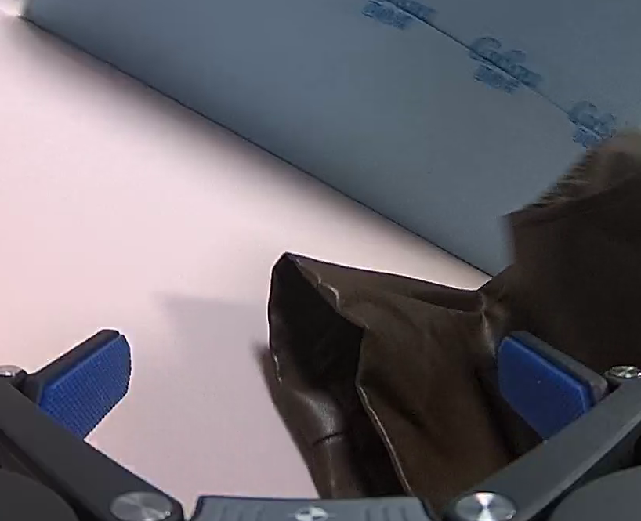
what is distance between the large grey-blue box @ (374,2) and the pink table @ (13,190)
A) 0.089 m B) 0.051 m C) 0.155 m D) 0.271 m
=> D
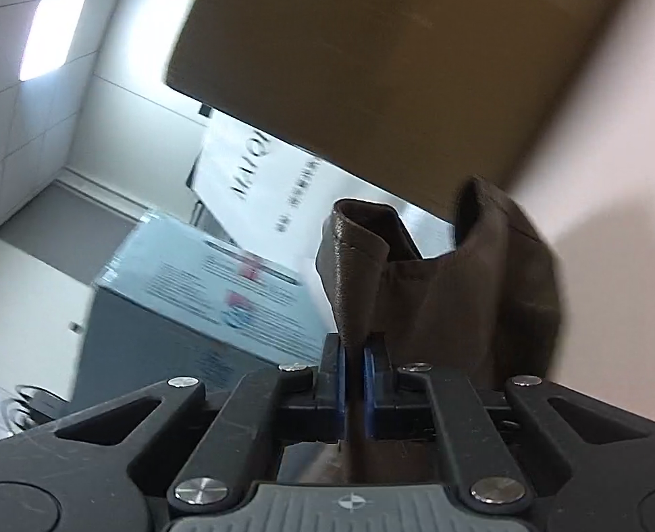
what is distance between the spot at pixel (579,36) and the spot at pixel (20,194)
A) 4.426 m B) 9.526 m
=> A
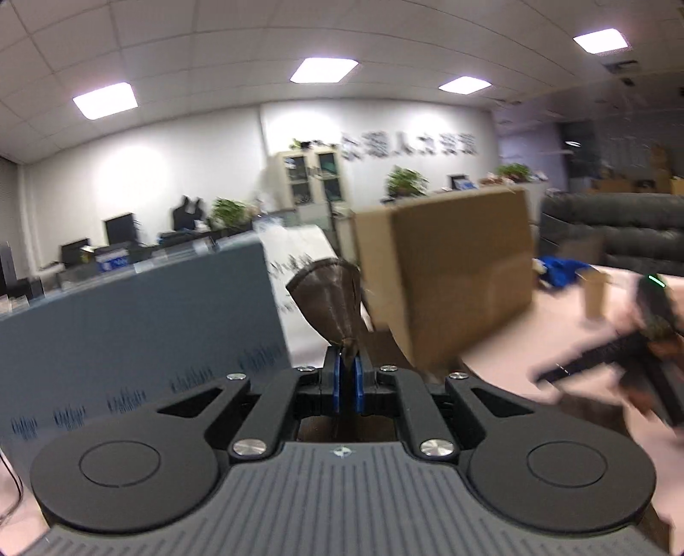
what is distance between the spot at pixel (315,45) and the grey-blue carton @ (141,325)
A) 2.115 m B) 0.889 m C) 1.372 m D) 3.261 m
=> D
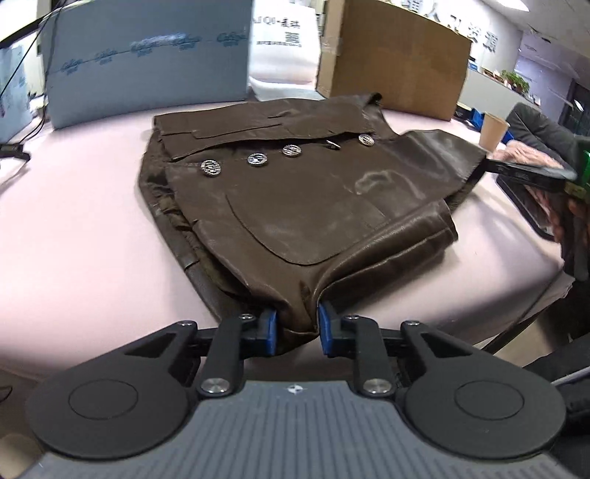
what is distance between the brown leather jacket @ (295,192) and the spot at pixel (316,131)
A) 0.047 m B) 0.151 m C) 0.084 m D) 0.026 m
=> B
